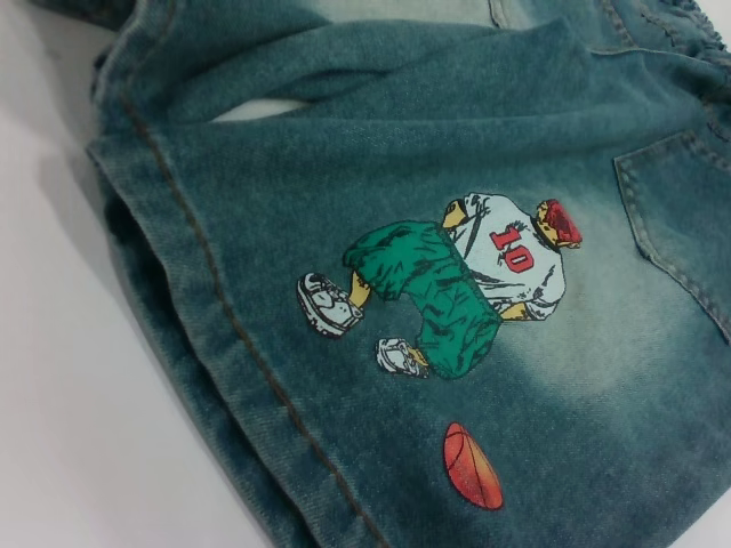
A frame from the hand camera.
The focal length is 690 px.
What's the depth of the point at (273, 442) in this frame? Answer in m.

0.19 m.

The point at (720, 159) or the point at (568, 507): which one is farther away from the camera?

The point at (720, 159).

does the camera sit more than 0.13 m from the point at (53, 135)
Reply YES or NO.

YES.

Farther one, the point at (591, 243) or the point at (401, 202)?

The point at (591, 243).

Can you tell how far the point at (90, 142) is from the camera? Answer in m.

0.20 m.

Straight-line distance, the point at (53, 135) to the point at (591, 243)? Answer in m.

0.24 m.

